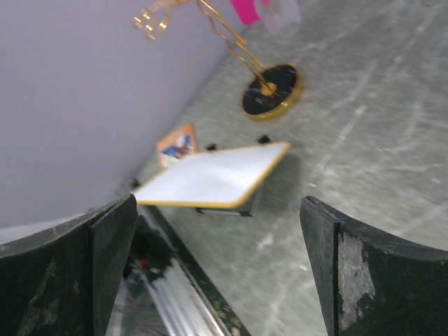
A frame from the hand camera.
In the direction the gripper is pointing, how far off is the whiteboard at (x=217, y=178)?
(1) 360 mm
(2) 122 mm
(3) 210 mm
(4) 71 mm
3
Horizontal alignment with the whiteboard requires moving which way, left or right?
(1) right
(2) left
2
